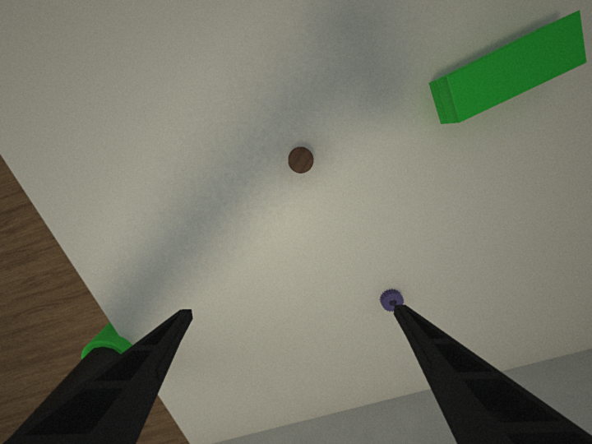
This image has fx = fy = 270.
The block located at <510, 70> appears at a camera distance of 32.5 centimeters.
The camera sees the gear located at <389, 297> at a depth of 46.0 centimeters.
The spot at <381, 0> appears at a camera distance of 34.2 centimeters.
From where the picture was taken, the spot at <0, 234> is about 139.6 centimeters away.
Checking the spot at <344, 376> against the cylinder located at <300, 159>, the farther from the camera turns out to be the spot at <344, 376>.
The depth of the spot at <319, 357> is 51.6 centimeters.
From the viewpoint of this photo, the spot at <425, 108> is 38.2 centimeters away.
